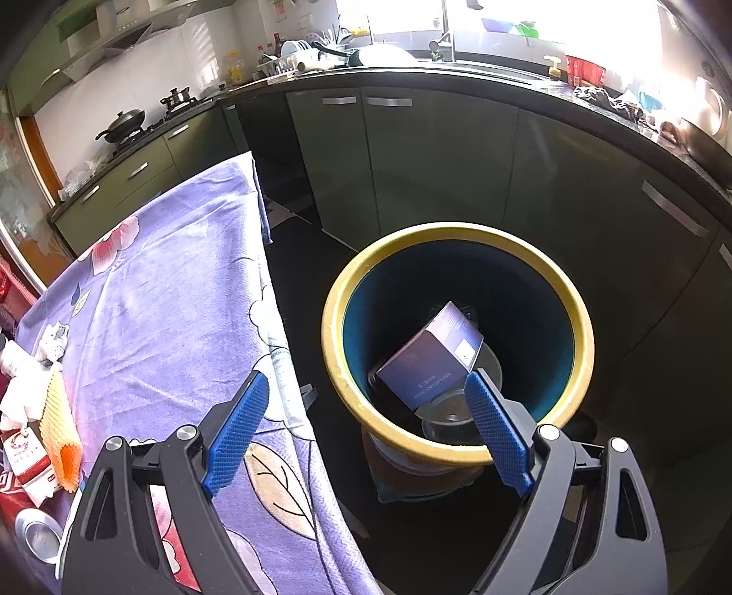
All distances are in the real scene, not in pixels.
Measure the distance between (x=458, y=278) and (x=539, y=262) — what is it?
0.099 m

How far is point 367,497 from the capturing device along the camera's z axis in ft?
2.153

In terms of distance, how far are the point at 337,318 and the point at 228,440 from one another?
0.534ft

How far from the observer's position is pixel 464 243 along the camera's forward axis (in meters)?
0.289

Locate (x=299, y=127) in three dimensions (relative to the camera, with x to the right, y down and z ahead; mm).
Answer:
(-233, -639, 877)

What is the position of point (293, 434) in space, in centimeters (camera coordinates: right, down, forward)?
(-3.6, 6.8, 13.1)

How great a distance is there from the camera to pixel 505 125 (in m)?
0.385

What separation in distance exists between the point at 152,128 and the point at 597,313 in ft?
7.575

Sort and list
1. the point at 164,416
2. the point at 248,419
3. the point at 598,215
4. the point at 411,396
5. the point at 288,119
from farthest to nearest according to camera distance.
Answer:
the point at 288,119, the point at 598,215, the point at 411,396, the point at 164,416, the point at 248,419

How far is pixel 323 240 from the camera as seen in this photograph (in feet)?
4.402

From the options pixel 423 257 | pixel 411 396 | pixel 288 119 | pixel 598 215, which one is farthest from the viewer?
pixel 288 119

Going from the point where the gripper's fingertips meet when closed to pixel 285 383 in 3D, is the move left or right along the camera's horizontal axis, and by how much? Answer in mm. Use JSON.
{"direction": "left", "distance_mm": 45}

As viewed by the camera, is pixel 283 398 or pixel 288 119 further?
pixel 288 119

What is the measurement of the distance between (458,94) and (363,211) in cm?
57.9

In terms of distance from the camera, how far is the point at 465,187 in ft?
1.841

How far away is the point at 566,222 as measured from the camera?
1.349 ft

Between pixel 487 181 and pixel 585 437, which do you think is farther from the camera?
pixel 585 437

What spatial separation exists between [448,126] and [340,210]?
0.654 m

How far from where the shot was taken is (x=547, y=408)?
7.17 inches

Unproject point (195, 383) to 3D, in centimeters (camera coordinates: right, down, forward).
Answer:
(-11.1, 5.3, 15.6)

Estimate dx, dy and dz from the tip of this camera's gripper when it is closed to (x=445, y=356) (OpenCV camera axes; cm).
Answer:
(6.9, 1.0, 10.2)

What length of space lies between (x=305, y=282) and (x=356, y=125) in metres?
0.698

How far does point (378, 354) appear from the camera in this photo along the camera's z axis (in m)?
0.322

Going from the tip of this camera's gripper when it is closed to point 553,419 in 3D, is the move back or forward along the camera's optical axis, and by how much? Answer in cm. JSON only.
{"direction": "forward", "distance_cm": 2.2}

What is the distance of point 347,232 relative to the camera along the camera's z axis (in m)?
1.162

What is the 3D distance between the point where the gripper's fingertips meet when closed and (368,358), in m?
0.176

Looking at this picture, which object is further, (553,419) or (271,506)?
(553,419)
